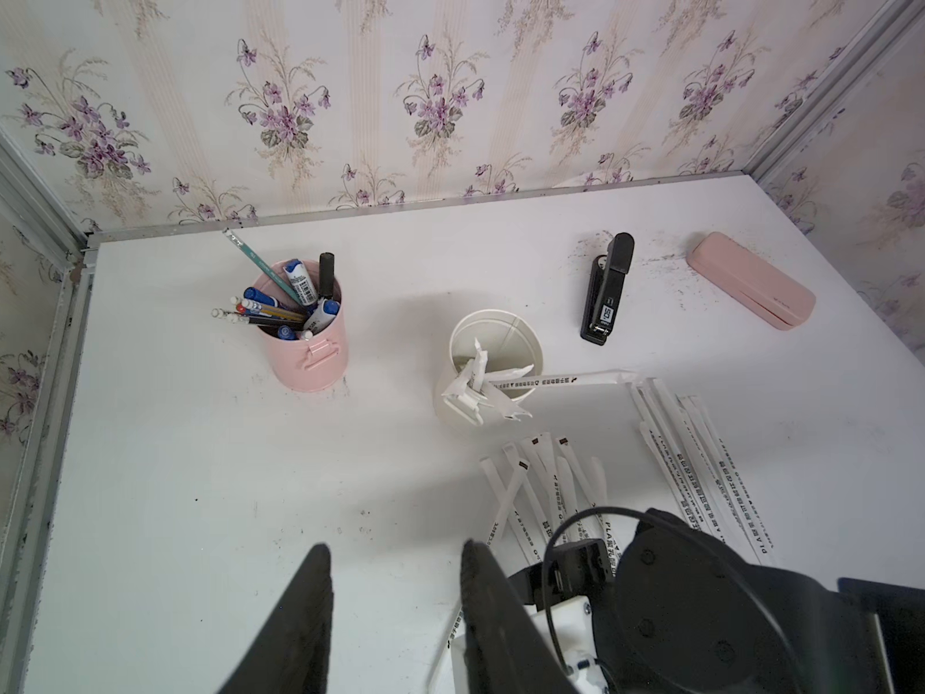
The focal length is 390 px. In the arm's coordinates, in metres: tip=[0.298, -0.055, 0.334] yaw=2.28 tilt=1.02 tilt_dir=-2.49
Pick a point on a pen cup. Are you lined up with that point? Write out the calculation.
Pen cup: pixel (307, 362)
Spot straight below the gripper: (376, 589)
Error right in the image ~ -0.078 m
Error up in the image ~ 0.181 m
Image right, in the arm's axes = (cos(yaw), sin(yaw)) = (cos(2.28), sin(2.28)) = (-0.651, 0.759)
Image up, in the arm's axes = (-sin(yaw), cos(yaw)) = (-0.759, -0.651)
Move = error right * image right + error up * image up = -0.078 * (-0.651, 0.759) + 0.181 * (-0.759, -0.651) = (-0.087, -0.177) m
New position = tip + move = (0.298, -0.055) + (-0.087, -0.177) = (0.211, -0.232) m
Length of the move = sqrt((-0.087)**2 + (-0.177)**2) = 0.197 m
Lined up (within 0.02 m)? 0.197 >= 0.02, so no
